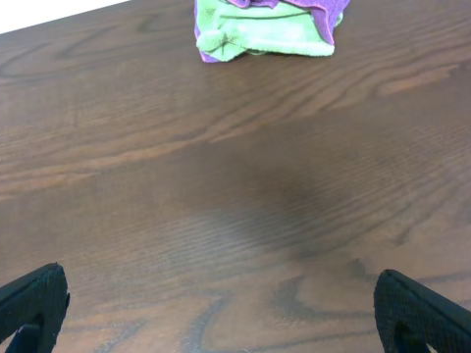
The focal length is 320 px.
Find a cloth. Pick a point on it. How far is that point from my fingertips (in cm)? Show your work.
Where the fingertips would meet: pixel (217, 292), depth ≈ 9.5 cm
Cloth: pixel (256, 29), depth ≈ 41.2 cm
Forward = object depth - fingertip depth = 41.2 - 9.5 = 31.7 cm
Right of the fingertips ≈ 5.0 cm
Down from the fingertips ≈ -22.3 cm
Total distance = sqrt(forward^2 + right^2 + down^2) = sqrt(31.7^2 + 5.0^2 + (-22.3)^2) = 39.1 cm
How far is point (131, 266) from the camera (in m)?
0.33
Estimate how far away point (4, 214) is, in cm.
37.2
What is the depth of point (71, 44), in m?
0.52
